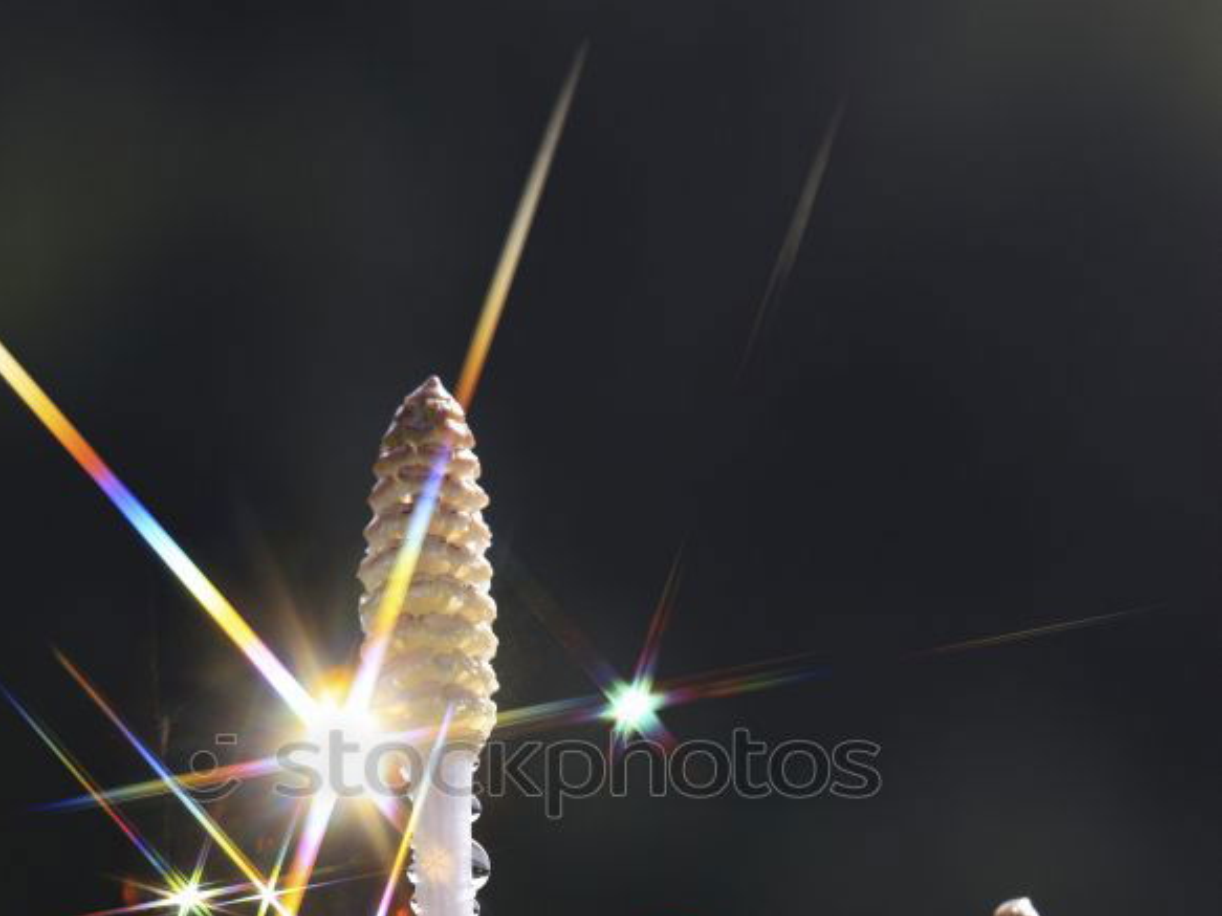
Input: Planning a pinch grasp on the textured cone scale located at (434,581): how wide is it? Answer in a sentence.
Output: Edge to edge, the textured cone scale located at (434,581) spans 0.009 m.
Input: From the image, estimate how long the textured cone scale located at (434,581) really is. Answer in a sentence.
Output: The longest visible dimension of the textured cone scale located at (434,581) is 0.026 m.
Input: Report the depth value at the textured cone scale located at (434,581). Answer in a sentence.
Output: The camera sees the textured cone scale located at (434,581) at a depth of 0.197 m.
